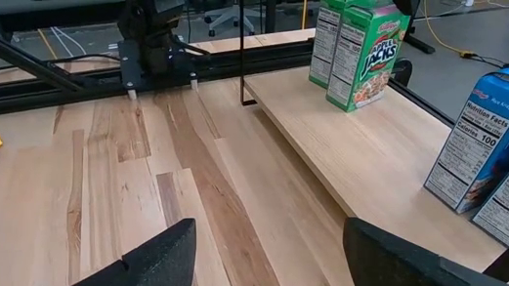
**Question:** Left/right offset of the blue cereal box near (503,122) with respect to the end effector? Tell me briefly.
**Answer:** Close to 183 mm right.

**Question:** wrist view, fingers at the green cereal box near (372,28), up or down? Tell me briefly.
**Answer:** Needs to go up.

**Question:** Is the green cereal box near (372,28) left or right of the gripper, and by how much? Tell me briefly.
**Answer:** 131 mm right, approximately.

**Question:** How far away along the pointing direction is the blue cereal box near (503,122) from the gripper fingertips? Tell me briefly.
**Answer:** 138 mm ahead.

**Question:** How far should the end effector advance along its axis to be level with the green cereal box near (372,28)? Answer in a sentence.
**Answer:** The green cereal box near (372,28) is 288 mm ahead.

